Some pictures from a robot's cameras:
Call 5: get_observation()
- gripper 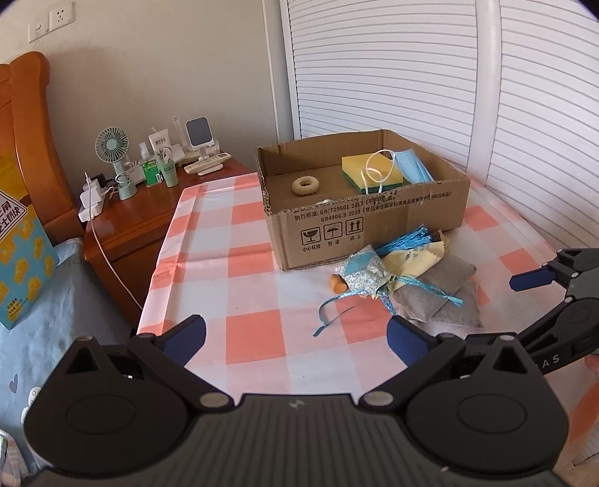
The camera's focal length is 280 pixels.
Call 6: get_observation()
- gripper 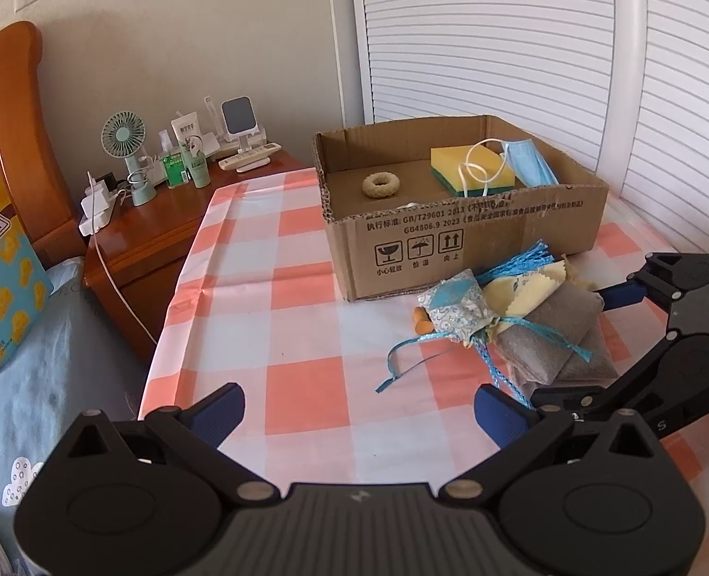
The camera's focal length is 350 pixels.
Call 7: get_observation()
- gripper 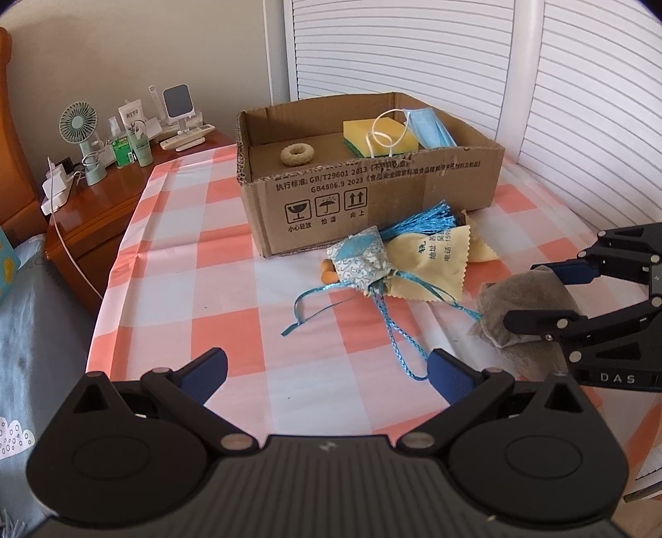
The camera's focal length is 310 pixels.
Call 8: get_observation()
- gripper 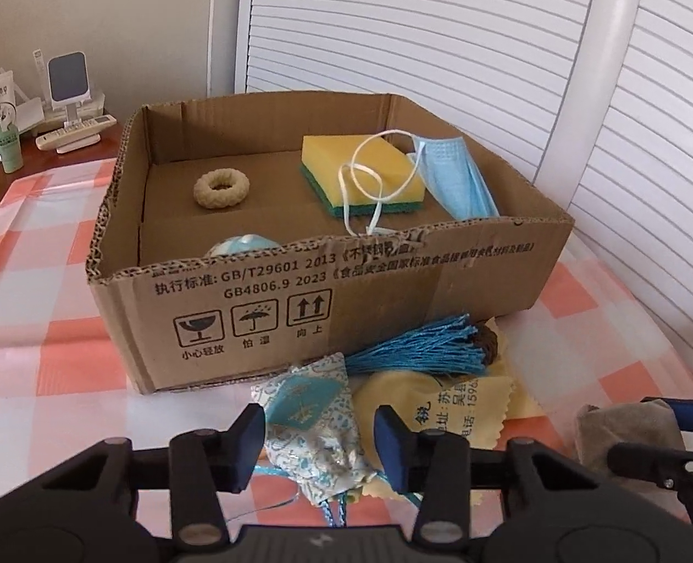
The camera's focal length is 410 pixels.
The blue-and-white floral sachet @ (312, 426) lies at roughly 15.1 cm from the camera.
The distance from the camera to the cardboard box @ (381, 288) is 18.7 cm.
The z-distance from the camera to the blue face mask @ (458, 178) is 20.8 cm.
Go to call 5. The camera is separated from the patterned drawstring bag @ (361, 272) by 26.0 cm.
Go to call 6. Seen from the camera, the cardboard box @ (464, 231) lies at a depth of 25.3 cm.
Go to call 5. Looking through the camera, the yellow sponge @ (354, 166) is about 40.6 cm away.
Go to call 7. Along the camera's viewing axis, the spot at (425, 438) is 5.8 cm out.
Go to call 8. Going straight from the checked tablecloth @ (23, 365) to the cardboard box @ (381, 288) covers 20.0 cm.
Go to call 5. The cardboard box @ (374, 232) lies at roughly 30.2 cm from the camera.
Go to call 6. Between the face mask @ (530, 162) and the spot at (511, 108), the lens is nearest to the face mask @ (530, 162).
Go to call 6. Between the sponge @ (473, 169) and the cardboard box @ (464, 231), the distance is 12.0 cm.
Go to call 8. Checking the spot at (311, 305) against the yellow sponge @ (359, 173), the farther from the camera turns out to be the yellow sponge @ (359, 173).
